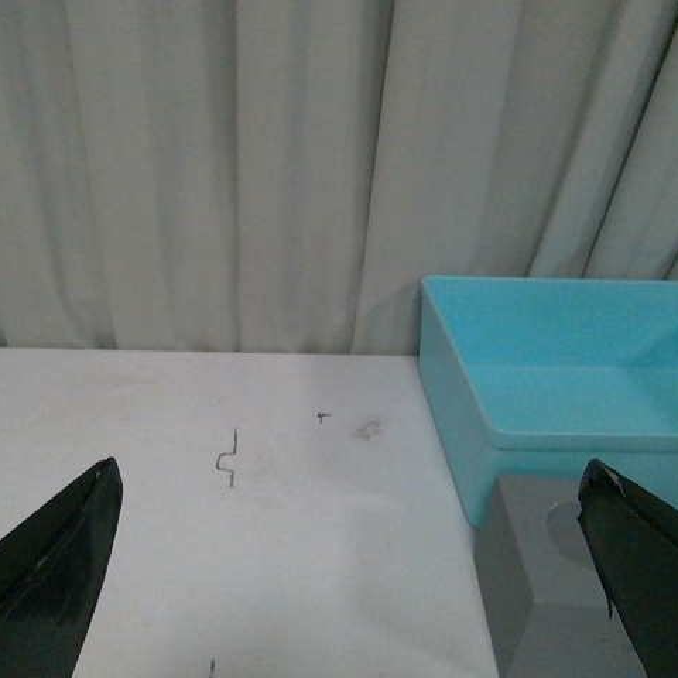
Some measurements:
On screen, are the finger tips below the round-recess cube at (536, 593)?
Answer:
no
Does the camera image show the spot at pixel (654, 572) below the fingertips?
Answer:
yes
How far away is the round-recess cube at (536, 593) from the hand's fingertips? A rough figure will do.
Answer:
~9 inches
